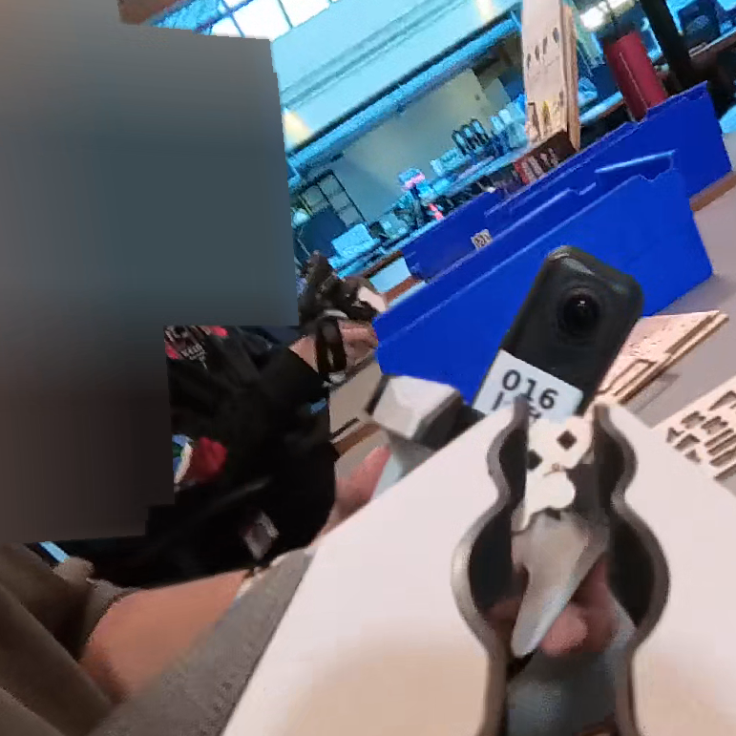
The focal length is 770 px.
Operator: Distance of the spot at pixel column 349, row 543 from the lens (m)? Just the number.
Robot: 0.098
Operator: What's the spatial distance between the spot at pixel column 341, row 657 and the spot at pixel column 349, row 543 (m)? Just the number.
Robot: 0.020
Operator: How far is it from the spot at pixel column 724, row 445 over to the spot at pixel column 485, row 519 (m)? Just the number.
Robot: 0.299
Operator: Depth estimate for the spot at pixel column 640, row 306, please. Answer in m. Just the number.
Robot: 0.296
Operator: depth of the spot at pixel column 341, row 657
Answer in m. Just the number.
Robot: 0.080
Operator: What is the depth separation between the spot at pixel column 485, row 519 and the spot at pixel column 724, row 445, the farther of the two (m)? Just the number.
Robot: 0.251
